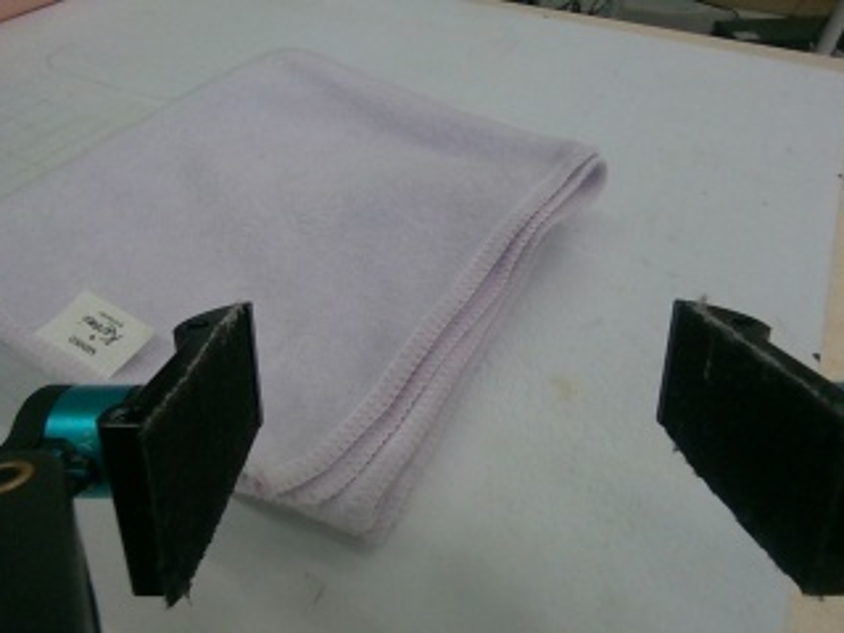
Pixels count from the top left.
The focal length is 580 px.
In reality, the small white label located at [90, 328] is 2 cm wide.
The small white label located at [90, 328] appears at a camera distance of 16 cm.
